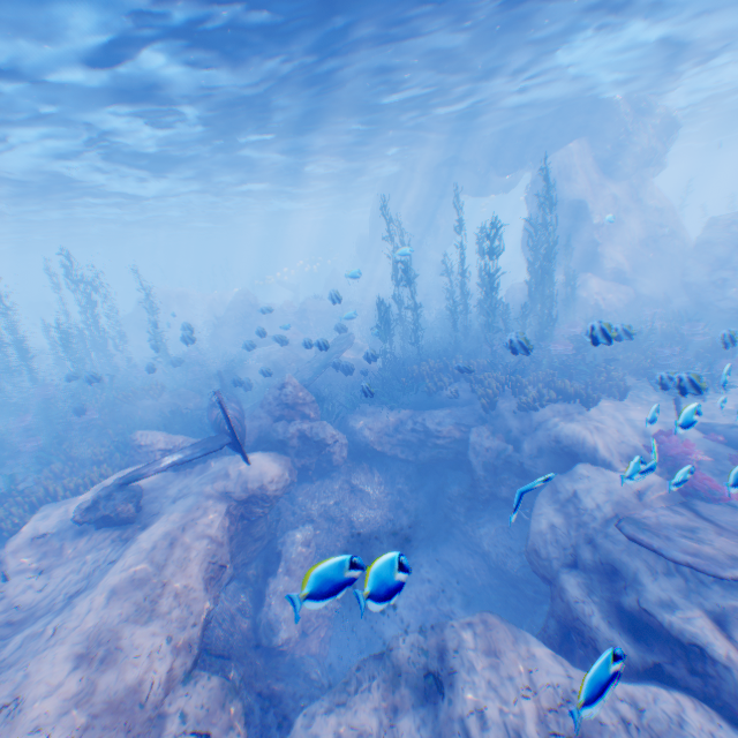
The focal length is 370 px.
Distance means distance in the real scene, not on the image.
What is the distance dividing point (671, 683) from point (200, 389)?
20.9 m

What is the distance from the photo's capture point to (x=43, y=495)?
1122cm

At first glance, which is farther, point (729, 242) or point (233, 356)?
point (233, 356)

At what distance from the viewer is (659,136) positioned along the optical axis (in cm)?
2234

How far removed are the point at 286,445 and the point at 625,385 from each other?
38.4ft

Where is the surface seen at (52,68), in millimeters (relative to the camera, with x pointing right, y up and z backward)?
(-9650, 9158, -11250)

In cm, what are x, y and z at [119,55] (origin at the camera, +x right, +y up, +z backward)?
(-751, 941, -1109)

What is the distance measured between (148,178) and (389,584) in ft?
97.1

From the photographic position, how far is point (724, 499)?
7887mm

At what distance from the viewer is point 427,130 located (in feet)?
74.2

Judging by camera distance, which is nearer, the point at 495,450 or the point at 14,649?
the point at 14,649

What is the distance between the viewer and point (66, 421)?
54.9 ft

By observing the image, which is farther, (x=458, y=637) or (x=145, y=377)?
(x=145, y=377)

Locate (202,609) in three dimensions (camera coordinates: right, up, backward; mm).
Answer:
(-3210, -4632, -7109)

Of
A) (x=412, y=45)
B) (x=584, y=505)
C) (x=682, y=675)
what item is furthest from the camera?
(x=412, y=45)

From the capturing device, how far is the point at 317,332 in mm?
27156

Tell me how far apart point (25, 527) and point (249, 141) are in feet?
64.6

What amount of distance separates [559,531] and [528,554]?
96 centimetres

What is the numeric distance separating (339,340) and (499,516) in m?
9.96

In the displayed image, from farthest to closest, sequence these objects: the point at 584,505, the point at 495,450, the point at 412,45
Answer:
the point at 412,45 > the point at 495,450 > the point at 584,505

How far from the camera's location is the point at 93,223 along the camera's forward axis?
37375mm

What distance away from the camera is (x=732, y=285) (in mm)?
17562

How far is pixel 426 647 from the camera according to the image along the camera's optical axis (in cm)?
664
